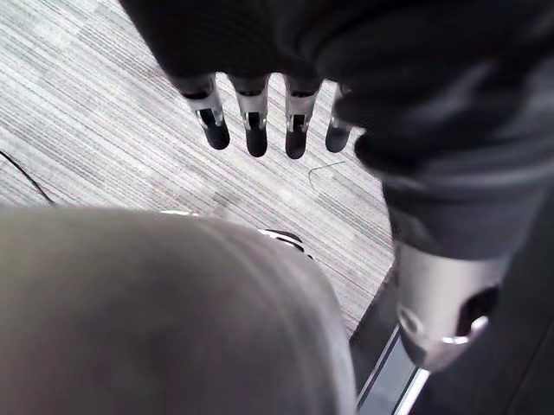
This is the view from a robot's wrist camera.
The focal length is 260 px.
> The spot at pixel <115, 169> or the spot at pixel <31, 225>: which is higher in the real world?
The spot at pixel <31, 225>
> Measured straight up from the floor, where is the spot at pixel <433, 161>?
57.8 cm
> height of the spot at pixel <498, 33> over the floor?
59.3 cm
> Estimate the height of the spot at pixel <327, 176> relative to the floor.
0.0 cm
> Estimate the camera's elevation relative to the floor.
62.7 cm
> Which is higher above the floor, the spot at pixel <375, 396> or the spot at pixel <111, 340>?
The spot at pixel <111, 340>
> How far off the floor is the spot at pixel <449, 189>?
57.7 cm
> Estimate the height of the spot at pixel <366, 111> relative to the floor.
57.1 cm
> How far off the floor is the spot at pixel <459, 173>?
58.0 cm
